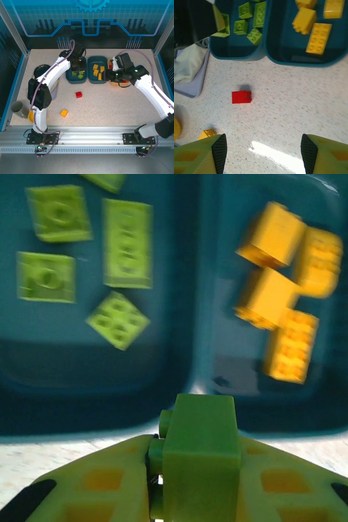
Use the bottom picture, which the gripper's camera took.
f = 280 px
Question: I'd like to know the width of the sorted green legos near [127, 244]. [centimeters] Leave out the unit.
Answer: 3.5

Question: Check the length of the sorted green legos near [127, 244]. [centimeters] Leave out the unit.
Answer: 6.5

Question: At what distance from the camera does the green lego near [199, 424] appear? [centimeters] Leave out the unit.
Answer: 8.1

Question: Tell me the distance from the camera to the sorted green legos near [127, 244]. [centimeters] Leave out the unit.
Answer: 21.6

